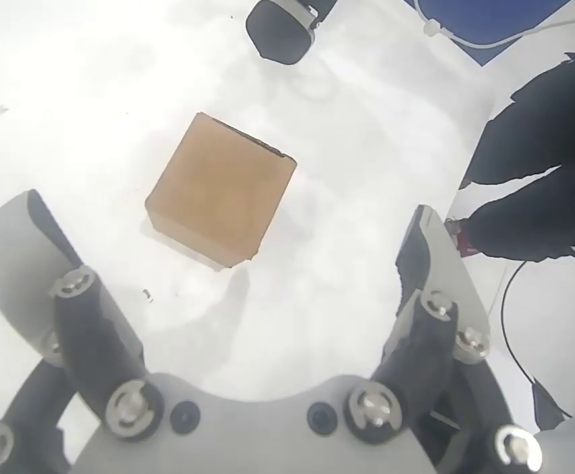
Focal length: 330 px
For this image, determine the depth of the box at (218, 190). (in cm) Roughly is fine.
approximately 22cm
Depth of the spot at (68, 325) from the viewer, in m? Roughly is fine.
approximately 0.07m
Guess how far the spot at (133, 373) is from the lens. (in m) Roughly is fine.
approximately 0.07m
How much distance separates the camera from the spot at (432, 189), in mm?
approximately 386mm
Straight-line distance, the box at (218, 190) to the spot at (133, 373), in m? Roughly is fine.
approximately 0.16m
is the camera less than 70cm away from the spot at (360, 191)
yes
